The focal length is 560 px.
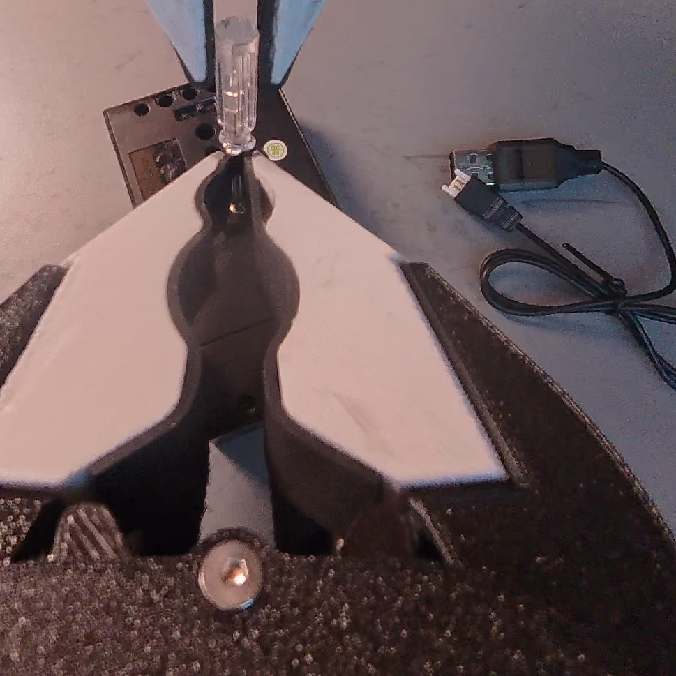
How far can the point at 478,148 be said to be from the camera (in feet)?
0.645

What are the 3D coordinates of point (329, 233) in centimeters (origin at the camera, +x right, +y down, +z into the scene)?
(-0.2, -2.1, 10.5)

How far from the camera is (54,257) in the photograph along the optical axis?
0.551ft

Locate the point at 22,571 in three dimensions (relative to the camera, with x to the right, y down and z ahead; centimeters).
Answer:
(-3.0, 2.1, 5.4)

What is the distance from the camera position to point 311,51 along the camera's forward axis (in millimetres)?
198

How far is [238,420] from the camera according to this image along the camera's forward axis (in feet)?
0.490

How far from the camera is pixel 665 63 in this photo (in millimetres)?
215

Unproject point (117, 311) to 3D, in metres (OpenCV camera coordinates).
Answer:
(-0.035, -0.005, 0.084)

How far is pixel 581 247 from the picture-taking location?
0.634ft

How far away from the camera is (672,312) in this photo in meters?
0.178

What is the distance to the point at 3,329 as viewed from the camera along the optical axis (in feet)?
0.256

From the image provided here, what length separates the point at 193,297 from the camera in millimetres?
99
